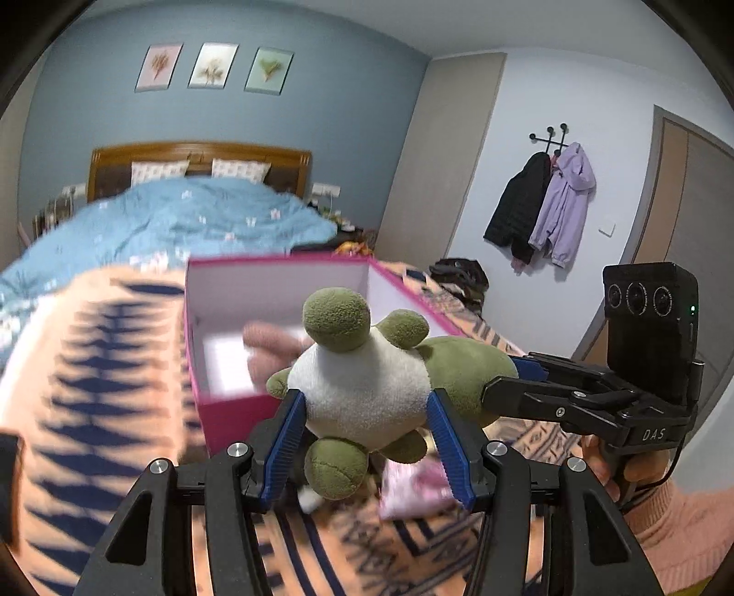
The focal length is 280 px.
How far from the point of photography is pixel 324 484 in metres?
0.106

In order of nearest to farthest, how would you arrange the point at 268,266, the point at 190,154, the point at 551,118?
1. the point at 268,266
2. the point at 551,118
3. the point at 190,154

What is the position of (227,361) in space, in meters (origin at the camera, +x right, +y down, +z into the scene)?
(-0.181, 0.049, 0.329)

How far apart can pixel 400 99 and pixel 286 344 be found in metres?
2.632

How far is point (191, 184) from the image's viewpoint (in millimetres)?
1325

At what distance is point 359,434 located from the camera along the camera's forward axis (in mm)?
117

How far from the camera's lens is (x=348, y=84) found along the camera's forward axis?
1.687 metres

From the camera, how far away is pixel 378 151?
7.153 ft

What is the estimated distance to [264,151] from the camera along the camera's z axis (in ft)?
5.670

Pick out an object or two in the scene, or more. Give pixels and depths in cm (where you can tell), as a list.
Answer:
- green plush frog [363,394]: 11.5 cm
- orange patterned blanket [92,367]

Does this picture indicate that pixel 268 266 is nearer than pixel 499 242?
Yes

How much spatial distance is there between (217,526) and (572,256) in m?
1.705

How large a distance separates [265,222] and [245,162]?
681 millimetres

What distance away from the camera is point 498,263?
166.6 cm

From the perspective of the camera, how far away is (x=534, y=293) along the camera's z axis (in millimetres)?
1469

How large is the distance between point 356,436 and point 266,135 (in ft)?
7.539

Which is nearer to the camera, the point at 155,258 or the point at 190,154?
the point at 155,258

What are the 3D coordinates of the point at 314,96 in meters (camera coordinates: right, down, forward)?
(-0.430, -1.782, 1.651)
